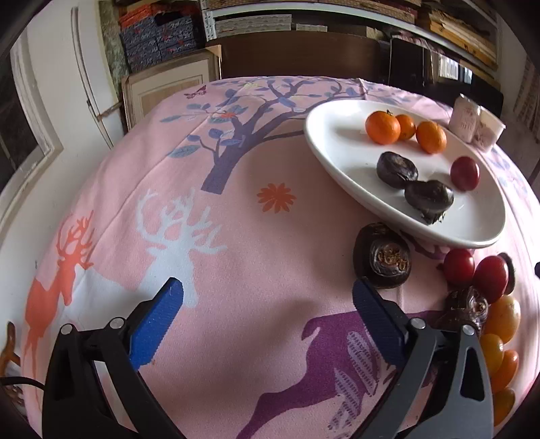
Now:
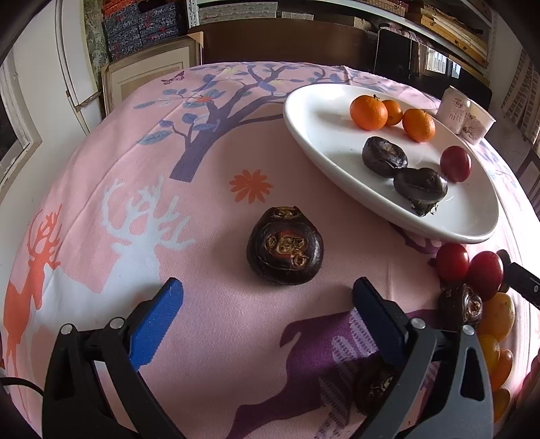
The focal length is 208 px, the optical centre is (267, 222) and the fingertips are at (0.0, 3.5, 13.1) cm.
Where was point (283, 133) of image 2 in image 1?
[304, 149]
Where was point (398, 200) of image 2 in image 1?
[407, 210]
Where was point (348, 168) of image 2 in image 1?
[362, 181]
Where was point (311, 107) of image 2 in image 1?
[329, 124]
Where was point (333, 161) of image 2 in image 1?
[348, 175]
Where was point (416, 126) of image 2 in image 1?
[428, 138]
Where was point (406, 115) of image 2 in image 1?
[419, 129]
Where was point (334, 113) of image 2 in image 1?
[351, 129]
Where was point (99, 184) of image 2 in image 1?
[132, 194]
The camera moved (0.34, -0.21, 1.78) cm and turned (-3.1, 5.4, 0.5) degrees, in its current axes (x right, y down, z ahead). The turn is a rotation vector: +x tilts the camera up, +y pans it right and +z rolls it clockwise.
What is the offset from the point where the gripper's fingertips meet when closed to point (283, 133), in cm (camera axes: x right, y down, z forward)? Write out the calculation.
Same point in image 1: (304, 149)
Lens distortion: small
Without the rotation = (304, 149) rotated by (3.1, -5.4, -0.5) degrees = (284, 137)
Disparity in y = 137 − 133 = 4 px, too small to triangulate
Depth ≈ 19.7 cm
Right of the camera ≈ 1.6 cm
Down from the camera ≈ -8.9 cm
From the fingertips = (right, down, depth) − fingertips = (1.6, -8.9, 19.7) − (0.0, 3.5, 13.1) = (1.6, -12.4, 6.6) cm
Between the fingers? no
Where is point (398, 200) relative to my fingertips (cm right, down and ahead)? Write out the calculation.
Same point in image 1: (407, 210)
Lens distortion: too large to triangulate
Depth ≈ 14.2 cm
Right of the camera ≈ 10.4 cm
Down from the camera ≈ -1.8 cm
From the fingertips = (right, down, depth) − fingertips = (10.4, -1.8, 14.2) − (0.0, 3.5, 13.1) = (10.4, -5.3, 1.1) cm
Between the fingers? no
